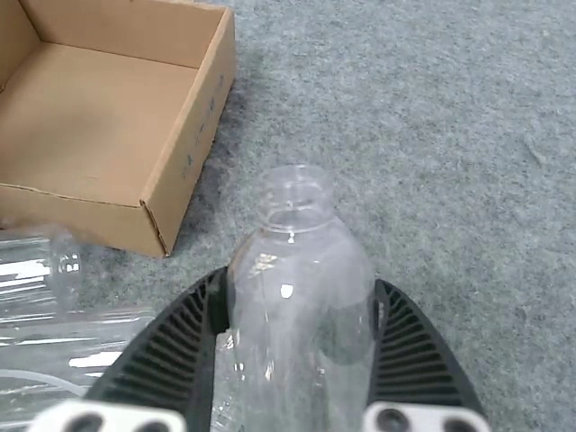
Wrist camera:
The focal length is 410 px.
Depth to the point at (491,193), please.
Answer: 25.2 cm, roughly.
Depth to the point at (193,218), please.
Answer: 23.8 cm, roughly.
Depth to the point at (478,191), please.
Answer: 25.2 cm, roughly.
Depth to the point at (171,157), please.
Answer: 20.0 cm, roughly.
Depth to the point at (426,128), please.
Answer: 27.9 cm, roughly.
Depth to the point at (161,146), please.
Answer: 26.7 cm, roughly.
